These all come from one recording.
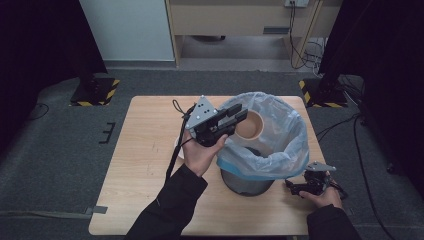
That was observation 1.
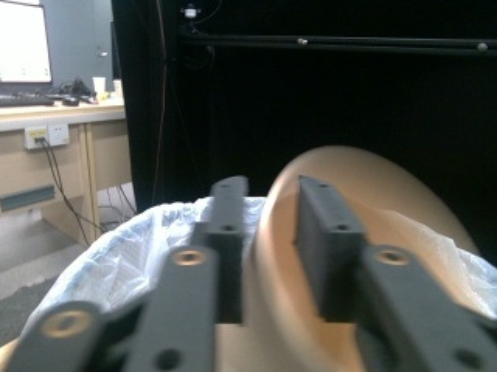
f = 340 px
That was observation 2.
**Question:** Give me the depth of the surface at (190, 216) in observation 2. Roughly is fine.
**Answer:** Roughly 0.2 metres

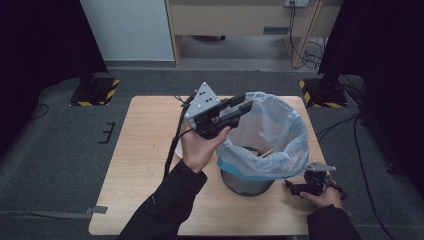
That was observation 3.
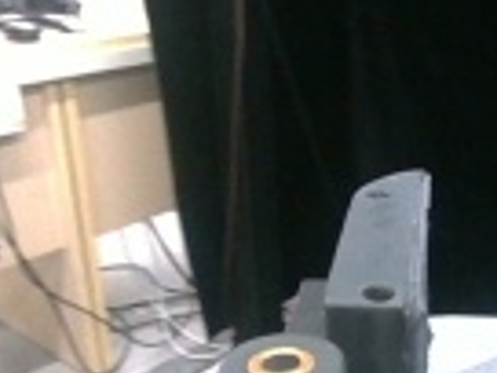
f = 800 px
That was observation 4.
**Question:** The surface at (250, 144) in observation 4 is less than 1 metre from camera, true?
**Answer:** No

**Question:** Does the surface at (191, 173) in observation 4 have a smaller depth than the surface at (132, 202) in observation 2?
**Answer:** Yes

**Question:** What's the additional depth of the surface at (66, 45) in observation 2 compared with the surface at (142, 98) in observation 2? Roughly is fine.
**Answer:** Roughly 2.8 metres

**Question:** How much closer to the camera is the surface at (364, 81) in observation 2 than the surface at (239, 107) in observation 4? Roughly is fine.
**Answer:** 0.5 metres

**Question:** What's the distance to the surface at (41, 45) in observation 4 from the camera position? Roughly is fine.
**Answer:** Roughly 1.7 metres

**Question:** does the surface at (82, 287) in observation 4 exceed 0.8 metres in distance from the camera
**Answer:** Yes

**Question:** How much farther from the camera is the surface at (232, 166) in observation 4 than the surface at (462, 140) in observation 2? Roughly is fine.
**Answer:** 0.6 metres

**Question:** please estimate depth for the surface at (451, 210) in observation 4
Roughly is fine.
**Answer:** Roughly 1.4 metres

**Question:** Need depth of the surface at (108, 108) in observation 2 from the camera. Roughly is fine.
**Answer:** Roughly 1.6 metres

